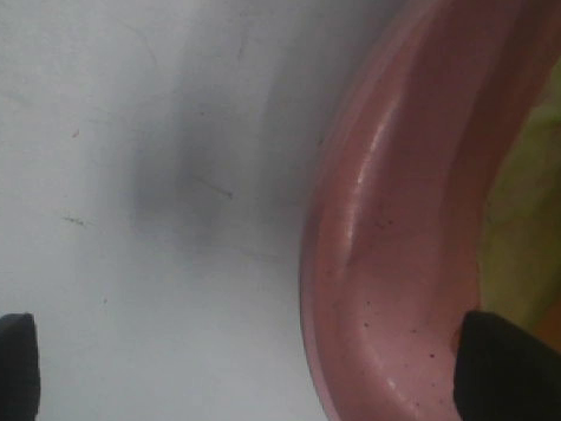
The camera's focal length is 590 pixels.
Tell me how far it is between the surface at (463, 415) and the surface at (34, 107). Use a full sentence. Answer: Measured point to point, the surface at (463, 415) and the surface at (34, 107) are 128 mm apart.
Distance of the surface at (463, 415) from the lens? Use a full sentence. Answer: The scene depth at the surface at (463, 415) is 121 mm.
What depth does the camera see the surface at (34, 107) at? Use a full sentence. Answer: The camera is separated from the surface at (34, 107) by 156 mm.
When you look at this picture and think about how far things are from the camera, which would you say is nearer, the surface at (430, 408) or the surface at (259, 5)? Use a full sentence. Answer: The nearer to the camera, of the surface at (430, 408) and the surface at (259, 5), is the surface at (259, 5).
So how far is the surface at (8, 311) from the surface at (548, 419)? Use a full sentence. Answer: From the surface at (8, 311) to the surface at (548, 419) it is 146 mm.
